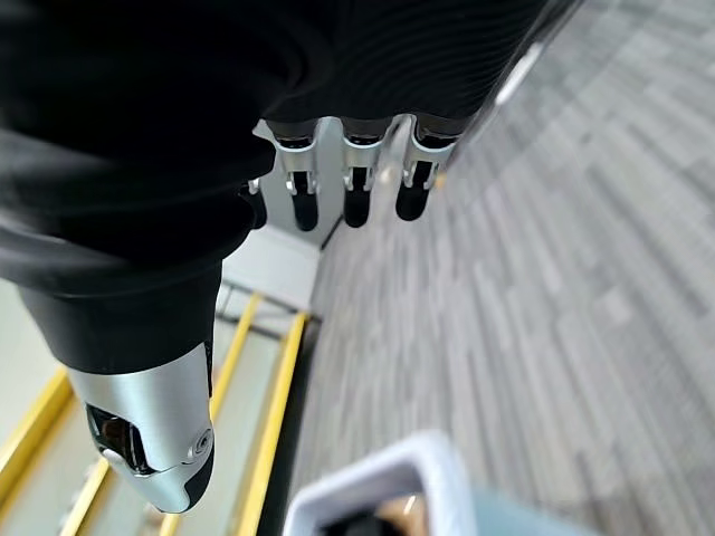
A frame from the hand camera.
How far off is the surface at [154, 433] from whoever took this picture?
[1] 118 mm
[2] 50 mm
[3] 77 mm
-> 3
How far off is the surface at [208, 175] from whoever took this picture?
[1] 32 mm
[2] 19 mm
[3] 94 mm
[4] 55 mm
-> 4
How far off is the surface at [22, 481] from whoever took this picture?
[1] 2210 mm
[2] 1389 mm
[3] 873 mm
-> 2
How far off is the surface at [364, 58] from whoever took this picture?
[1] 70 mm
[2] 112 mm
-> 1
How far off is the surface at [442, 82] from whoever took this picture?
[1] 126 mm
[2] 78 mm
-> 2
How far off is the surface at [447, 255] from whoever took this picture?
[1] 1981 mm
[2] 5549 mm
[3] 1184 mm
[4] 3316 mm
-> 3
